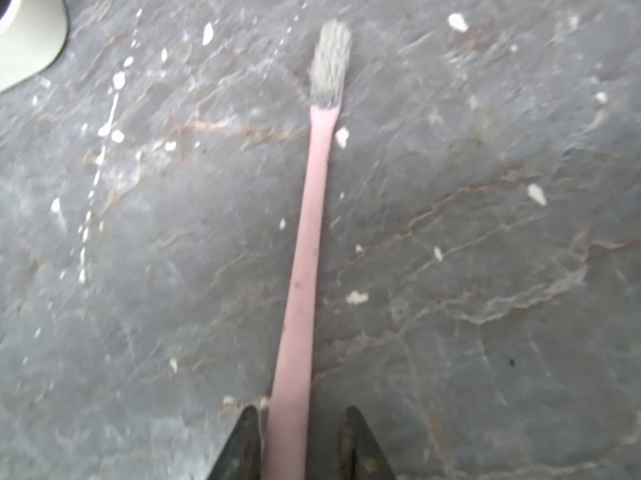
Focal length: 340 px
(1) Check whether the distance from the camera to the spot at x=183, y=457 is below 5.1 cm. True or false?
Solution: False
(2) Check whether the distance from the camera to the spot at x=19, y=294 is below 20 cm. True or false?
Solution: True
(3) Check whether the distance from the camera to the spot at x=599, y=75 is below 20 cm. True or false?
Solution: True
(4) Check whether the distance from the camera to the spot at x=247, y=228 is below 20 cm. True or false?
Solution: True
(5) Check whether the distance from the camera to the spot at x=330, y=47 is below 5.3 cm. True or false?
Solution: False
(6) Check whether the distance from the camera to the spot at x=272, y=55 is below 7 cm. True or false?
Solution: False
